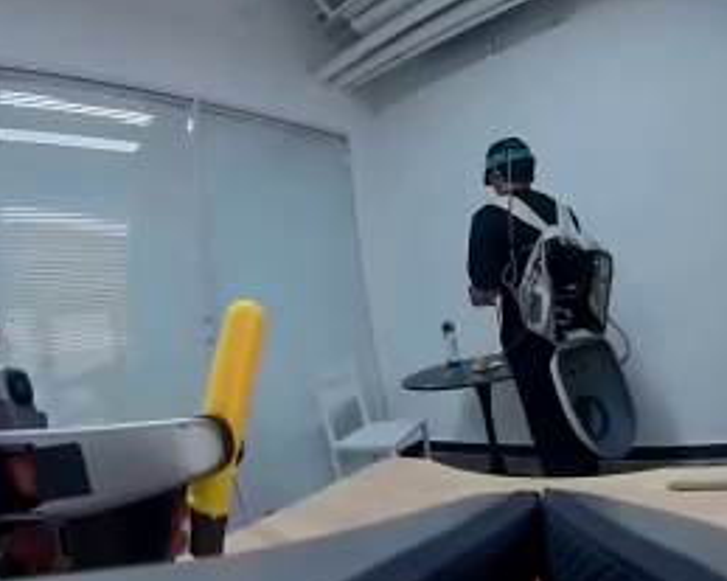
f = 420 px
Q: Along the viewing direction, how far away is the point at x=217, y=9?
A. 2.4 m B. 3.9 m
A: A
Q: Is distance camera to the point at x=195, y=501 smaller than 0.1 m?
A. Yes B. No
A: B
Q: Tell me: the point at x=298, y=172 or the point at x=543, y=133, which is nearer the camera?
A. the point at x=543, y=133 B. the point at x=298, y=172
A: A
